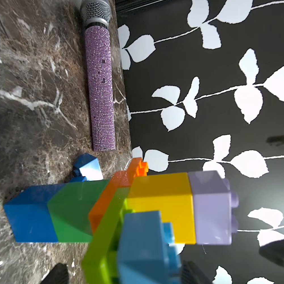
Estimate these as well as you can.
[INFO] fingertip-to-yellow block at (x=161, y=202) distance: 3.9 centimeters.
